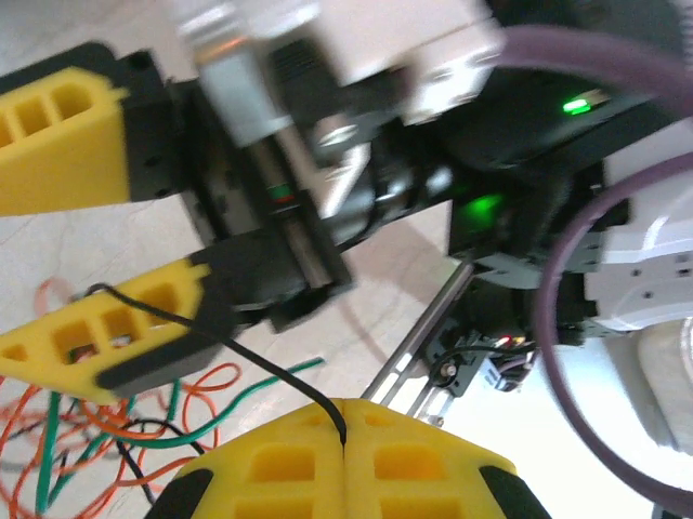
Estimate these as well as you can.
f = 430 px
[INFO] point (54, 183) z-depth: 14 centimetres
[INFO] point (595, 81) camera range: 11 centimetres
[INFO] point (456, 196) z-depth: 20 centimetres
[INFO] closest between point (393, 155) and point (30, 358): point (30, 358)
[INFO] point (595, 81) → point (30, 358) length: 16 centimetres
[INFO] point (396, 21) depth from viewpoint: 7 centimetres
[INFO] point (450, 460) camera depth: 6 centimetres
